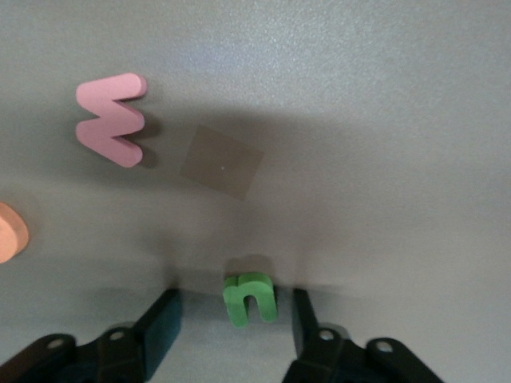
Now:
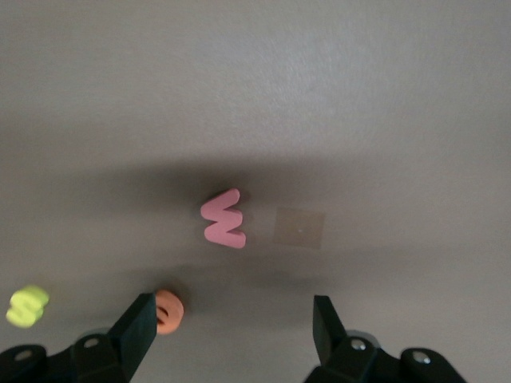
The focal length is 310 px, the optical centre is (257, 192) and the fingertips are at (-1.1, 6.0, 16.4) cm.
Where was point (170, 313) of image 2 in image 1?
[1, 236]
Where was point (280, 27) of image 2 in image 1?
out of view
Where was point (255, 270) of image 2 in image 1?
[145, 207]
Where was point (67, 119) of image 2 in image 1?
out of view
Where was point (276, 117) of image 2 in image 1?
out of view
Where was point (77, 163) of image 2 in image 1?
out of view
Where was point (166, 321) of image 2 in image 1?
out of view
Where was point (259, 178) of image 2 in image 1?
[183, 72]
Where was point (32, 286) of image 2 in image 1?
out of view
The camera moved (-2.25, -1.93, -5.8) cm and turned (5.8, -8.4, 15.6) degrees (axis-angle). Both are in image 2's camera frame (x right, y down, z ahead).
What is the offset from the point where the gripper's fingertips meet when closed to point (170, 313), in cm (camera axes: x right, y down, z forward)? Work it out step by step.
In image 1: (1, 236)
Lens distortion: small
Without the rotation = (1, 236) rotated by (-5.8, 8.4, -15.6) degrees = (86, 320)
Shift in x = 86 − 170 = -84 px
Pixels from centre = 86 − 257 = -171 px
Depth = (focal length × move right − pixels from centre × move ahead) ÷ shift = (310 × (-2.25) − (-171) × (-5.8)) ÷ (-84) = (-697.5 − 991.8) ÷ (-84) = -1689.3 ÷ (-84) = 20.1 cm
Right of the camera = (x − centre x) × depth ÷ focal length = (170 − 257) × 20.1 ÷ 310 = -5.6 cm
Down from the camera = (y − centre y) × depth ÷ focal length = (313 − 192) × 20.1 ÷ 310 = 7.8 cm
Offset = (right, down, depth) − fingertips = (-5.6, 7.8, 20.1) − (-1.1, 6.0, 16.4) = (-4.5, 1.8, 3.7) cm
Would closing now pinch that exact spot? no
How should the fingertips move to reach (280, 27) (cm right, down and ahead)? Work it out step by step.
In image 1: out of view, so can't triangulate
Depth ≈ 17.2 cm
Right of the camera = (x − centre x) × depth ÷ focal length = (280 − 257) × 17.2 ÷ 310 = 1.3 cm
Down from the camera = (y − centre y) × depth ÷ focal length = (27 − 192) × 17.2 ÷ 310 = -9.2 cm
Offset = (right, down, depth) − fingertips = (1.3, -9.2, 17.2) − (-1.1, 6.0, 16.4) = (2.4, -15.2, 0.8) cm
Would closing now pinch that exact spot? no
